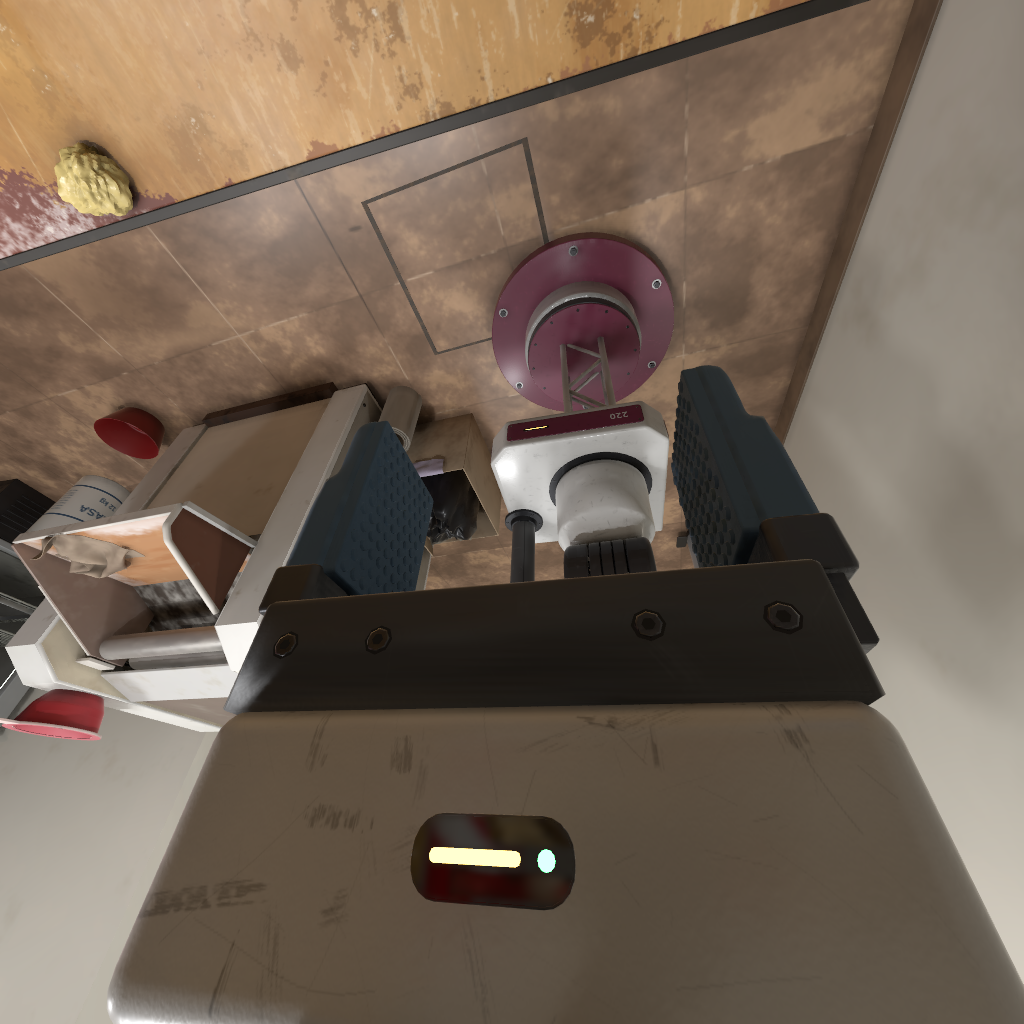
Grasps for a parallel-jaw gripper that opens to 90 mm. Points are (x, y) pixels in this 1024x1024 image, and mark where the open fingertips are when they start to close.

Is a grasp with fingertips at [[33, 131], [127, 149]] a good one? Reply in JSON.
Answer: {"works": false, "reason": "slips"}

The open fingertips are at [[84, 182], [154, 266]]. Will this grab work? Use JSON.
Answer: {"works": false, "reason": "finger_hits_object"}

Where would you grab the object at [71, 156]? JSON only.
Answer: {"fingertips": [[56, 129], [136, 225]]}

